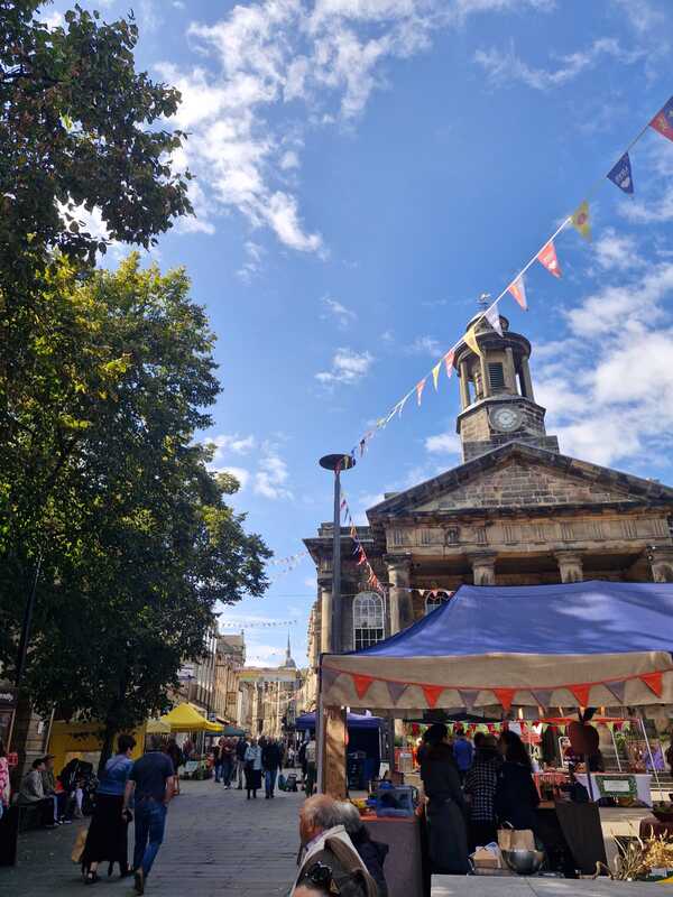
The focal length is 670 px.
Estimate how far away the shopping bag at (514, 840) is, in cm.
605.9
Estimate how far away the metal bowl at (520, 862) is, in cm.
579.3
